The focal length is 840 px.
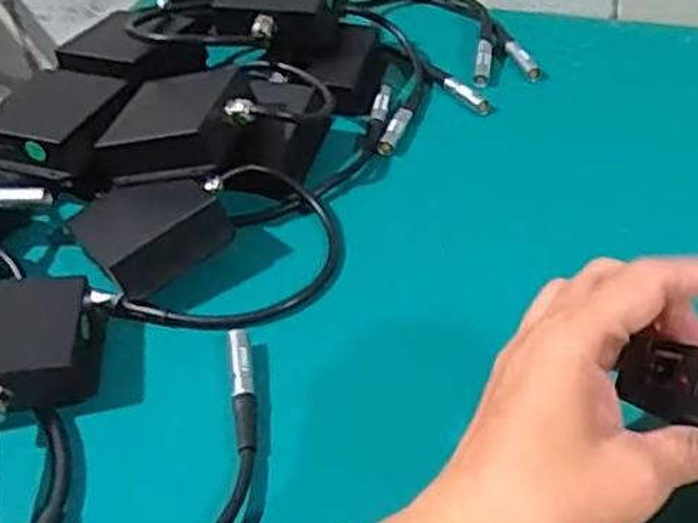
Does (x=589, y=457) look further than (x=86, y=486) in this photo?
No

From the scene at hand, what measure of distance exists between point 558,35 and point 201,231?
1.084ft

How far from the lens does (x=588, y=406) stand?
0.26m

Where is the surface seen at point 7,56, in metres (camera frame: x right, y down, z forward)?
(-0.356, -0.214, 0.928)

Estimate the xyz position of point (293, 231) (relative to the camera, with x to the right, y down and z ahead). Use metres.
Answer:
(-0.031, -0.017, 0.485)

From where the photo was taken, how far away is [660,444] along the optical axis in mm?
266

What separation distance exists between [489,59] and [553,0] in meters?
0.10

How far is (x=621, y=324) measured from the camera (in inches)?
10.43

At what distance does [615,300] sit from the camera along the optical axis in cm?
26.7

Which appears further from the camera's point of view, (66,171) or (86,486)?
(66,171)

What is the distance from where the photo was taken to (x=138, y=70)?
1.765ft

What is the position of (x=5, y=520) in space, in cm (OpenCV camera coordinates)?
(-13.9, 10.6, 34.8)

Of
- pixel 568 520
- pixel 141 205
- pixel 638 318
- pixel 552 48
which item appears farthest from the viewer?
pixel 552 48

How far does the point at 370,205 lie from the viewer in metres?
0.50

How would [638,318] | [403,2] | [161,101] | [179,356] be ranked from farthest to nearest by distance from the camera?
1. [403,2]
2. [161,101]
3. [179,356]
4. [638,318]

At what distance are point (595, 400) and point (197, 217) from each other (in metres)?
0.25

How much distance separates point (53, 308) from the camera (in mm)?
462

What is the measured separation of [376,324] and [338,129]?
0.540ft

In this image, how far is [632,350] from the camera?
0.31 metres

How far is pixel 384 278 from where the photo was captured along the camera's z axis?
457mm

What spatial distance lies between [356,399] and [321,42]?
0.27 m

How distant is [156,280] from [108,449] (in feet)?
0.31
